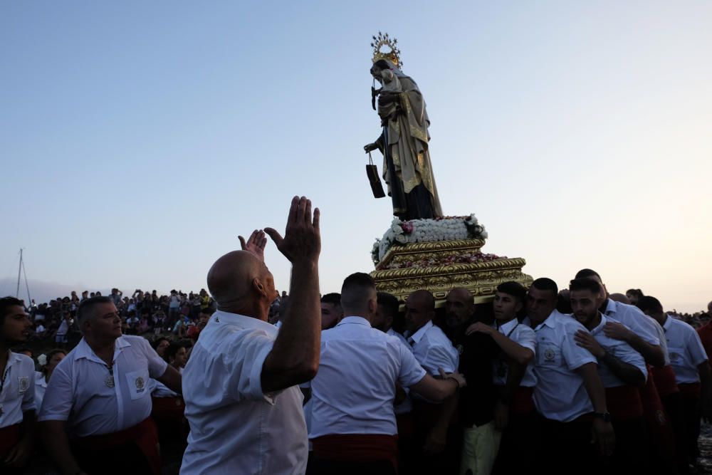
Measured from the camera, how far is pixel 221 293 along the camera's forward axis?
2287mm

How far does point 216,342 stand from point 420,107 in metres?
6.94

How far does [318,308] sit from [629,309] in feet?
13.0

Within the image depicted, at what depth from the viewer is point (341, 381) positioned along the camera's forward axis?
335cm

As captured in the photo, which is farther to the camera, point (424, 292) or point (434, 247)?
point (434, 247)

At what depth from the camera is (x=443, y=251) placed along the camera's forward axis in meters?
6.99

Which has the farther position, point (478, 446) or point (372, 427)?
point (478, 446)

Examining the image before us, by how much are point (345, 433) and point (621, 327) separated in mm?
2616

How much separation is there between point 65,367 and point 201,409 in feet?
7.15

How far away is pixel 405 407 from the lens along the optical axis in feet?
14.1

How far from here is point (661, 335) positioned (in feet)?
16.6

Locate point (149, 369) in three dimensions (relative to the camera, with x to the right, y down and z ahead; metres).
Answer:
(-1.67, 1.07, 4.19)

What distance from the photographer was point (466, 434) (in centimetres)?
436

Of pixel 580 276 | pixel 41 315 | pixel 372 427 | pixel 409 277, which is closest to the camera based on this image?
pixel 372 427

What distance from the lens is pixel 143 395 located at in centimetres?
397

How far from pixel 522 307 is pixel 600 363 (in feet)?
2.75

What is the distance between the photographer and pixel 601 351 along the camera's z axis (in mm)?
4168

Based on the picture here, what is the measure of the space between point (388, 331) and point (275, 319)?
13.8 feet

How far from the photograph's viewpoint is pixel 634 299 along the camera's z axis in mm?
7355

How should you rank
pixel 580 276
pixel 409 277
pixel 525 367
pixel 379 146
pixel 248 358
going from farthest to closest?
pixel 379 146
pixel 409 277
pixel 580 276
pixel 525 367
pixel 248 358

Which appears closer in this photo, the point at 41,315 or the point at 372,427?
the point at 372,427

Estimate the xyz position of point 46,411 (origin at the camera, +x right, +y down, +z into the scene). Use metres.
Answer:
(-2.12, 1.19, 3.56)

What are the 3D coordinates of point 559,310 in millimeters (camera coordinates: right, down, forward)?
(2256, 811, 5738)
